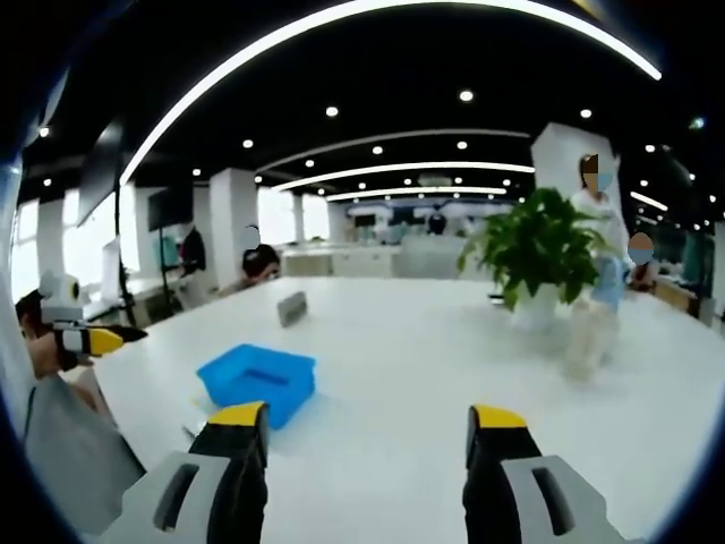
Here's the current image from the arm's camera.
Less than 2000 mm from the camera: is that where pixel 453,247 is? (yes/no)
yes
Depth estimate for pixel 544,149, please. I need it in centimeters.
189.1
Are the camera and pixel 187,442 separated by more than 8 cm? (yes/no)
yes
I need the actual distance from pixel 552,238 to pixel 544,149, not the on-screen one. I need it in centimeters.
282.5
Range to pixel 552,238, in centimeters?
35.4
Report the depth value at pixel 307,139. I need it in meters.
3.119
